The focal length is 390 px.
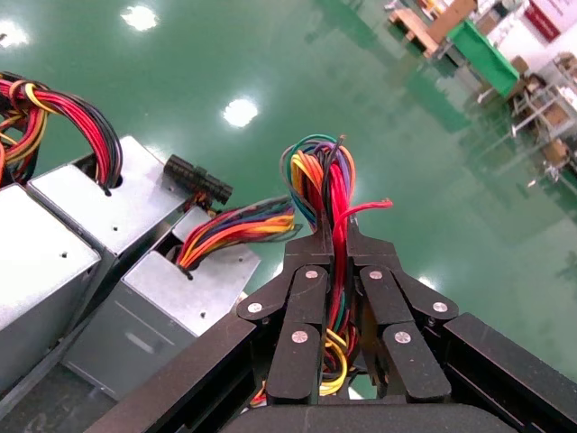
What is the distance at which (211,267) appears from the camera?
0.875ft

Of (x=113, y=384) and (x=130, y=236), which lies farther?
(x=113, y=384)

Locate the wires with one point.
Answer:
(322, 179)

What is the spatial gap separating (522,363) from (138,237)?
22.6 centimetres

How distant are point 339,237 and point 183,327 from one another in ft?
0.459

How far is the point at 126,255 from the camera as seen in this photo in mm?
260

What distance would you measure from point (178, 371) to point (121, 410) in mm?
13

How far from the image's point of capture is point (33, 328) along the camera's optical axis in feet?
0.744

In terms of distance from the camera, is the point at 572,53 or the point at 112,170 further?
the point at 572,53

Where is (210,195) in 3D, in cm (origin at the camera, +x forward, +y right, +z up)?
(30.2, -5.9, 1.6)

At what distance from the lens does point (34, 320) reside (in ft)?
0.716

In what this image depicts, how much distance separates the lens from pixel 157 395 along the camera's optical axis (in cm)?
7.7

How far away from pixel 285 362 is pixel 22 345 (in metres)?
0.221

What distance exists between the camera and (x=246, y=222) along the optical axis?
25.5 cm

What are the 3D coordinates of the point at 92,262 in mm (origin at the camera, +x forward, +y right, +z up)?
(231, -113, -26)

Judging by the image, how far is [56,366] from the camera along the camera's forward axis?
1.063 ft

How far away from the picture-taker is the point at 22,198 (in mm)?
228

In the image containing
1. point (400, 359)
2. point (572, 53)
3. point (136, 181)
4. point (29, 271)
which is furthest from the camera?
point (572, 53)
